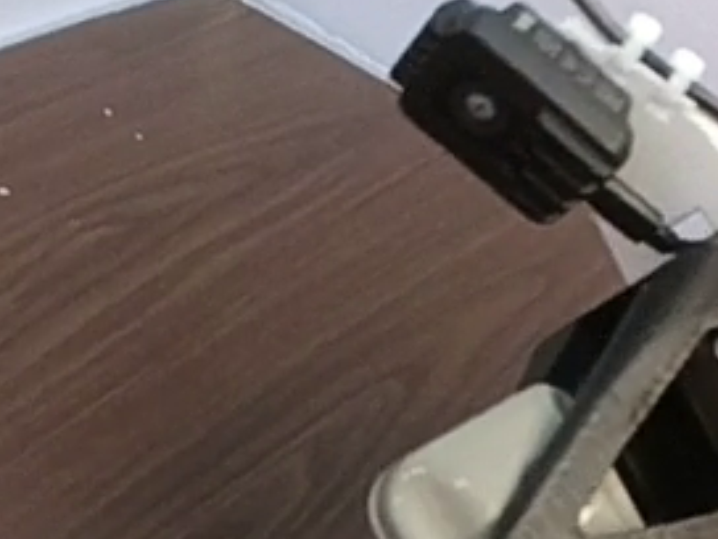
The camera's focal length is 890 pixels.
Is distance camera to the spot at pixel 164,99 smaller than 26 centimeters? Answer yes or no.
No
For this image, is the camera closer to the spot at pixel 611,524 or not, when compared with the spot at pixel 125,315? Answer yes or no.
Yes
what is distance of the spot at pixel 112,363 to the camera
In centimetres, please.
43.7 centimeters
What's the z-distance of the spot at pixel 230,315 from the camera, in centimetres?
48.1 centimeters
